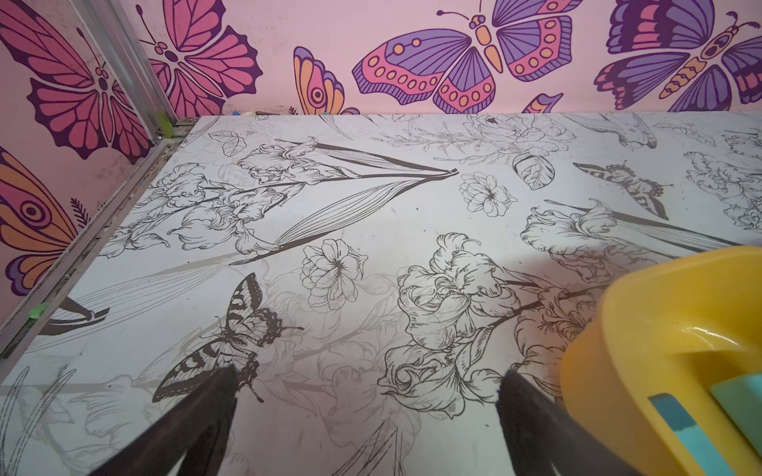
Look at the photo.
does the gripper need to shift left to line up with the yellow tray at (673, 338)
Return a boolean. False
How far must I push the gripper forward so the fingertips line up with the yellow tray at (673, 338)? About 2.7in.
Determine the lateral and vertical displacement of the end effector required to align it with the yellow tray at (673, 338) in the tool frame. Right 8.1in / down 2.1in.
